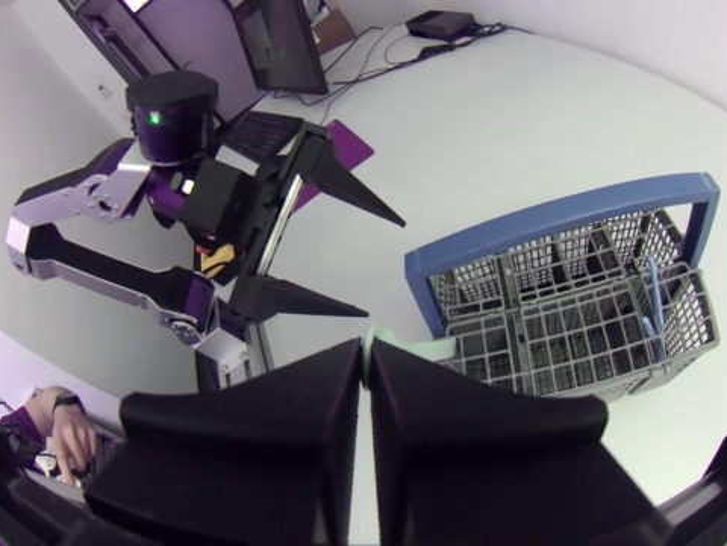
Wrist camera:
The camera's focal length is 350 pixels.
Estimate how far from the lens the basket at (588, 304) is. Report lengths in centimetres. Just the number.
20.9
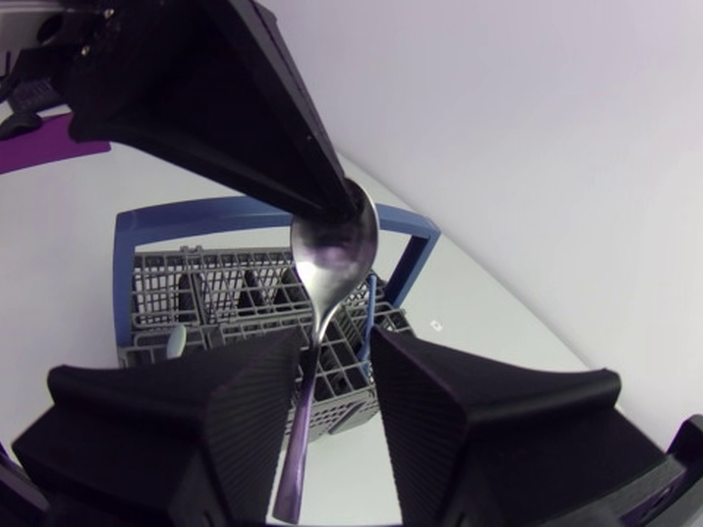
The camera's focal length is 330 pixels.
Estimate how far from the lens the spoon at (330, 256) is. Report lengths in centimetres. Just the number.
10.4
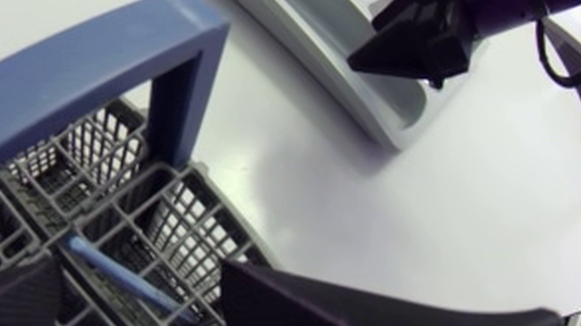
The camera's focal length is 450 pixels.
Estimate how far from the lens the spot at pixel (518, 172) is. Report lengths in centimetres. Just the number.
48.1
